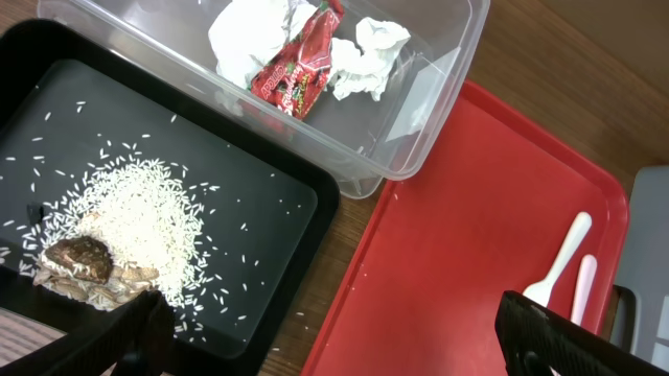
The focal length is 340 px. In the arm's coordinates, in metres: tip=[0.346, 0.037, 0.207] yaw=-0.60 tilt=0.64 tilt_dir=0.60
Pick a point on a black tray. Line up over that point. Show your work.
Black tray: at (277, 194)
Spot straight below the gripper: (271, 257)
Gap right in the image ≈ 0.004 m
Gap up in the image ≈ 0.056 m
Image right, in the arm's axes = (cos(yaw), sin(yaw)) = (cos(-0.60), sin(-0.60)) = (0.825, -0.565)
Image up, in the arm's axes = (-sin(yaw), cos(yaw)) = (0.565, 0.825)
Move = gap right × image right + gap up × image up = 0.004 × (0.825, -0.565) + 0.056 × (0.565, 0.825) = (0.035, 0.044) m
New position = tip + move = (0.346, 0.037) + (0.035, 0.044) = (0.381, 0.081) m
Length of the move = √(0.035² + 0.044²) = 0.056 m
Lined up before moving (within 0.02 m)? 0.056 ≥ 0.02, so no
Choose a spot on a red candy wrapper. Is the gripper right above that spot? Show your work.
Red candy wrapper: at (289, 83)
Spot straight below the gripper: (271, 257)
Gap right in the image ≈ 0.008 m
Gap up in the image ≈ 0.152 m
Image right, in the arm's axes = (cos(yaw), sin(yaw)) = (cos(-0.60), sin(-0.60)) = (0.825, -0.565)
Image up, in the arm's axes = (-sin(yaw), cos(yaw)) = (0.565, 0.825)
Move = gap right × image right + gap up × image up = 0.008 × (0.825, -0.565) + 0.152 × (0.565, 0.825) = (0.092, 0.121) m
New position = tip + move = (0.346, 0.037) + (0.092, 0.121) = (0.438, 0.158) m
Length of the move = √(0.092² + 0.121²) = 0.152 m
Lined up (within 0.02 m)? 0.152 ≥ 0.02, so no
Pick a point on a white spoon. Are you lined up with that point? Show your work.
White spoon: at (537, 291)
Spot straight below the gripper: (271, 257)
Gap right in the image ≈ 0.282 m
Gap up in the image ≈ -0.040 m
Image right, in the arm's axes = (cos(yaw), sin(yaw)) = (cos(-0.60), sin(-0.60)) = (0.825, -0.565)
Image up, in the arm's axes = (-sin(yaw), cos(yaw)) = (0.565, 0.825)
Move = gap right × image right + gap up × image up = 0.282 × (0.825, -0.565) + (-0.040) × (0.565, 0.825) = (0.210, -0.192) m
New position = tip + move = (0.346, 0.037) + (0.210, -0.192) = (0.556, -0.155) m
Length of the move = √(0.210² + (-0.192)²) = 0.285 m
Lined up (within 0.02 m)? 0.285 ≥ 0.02, so no
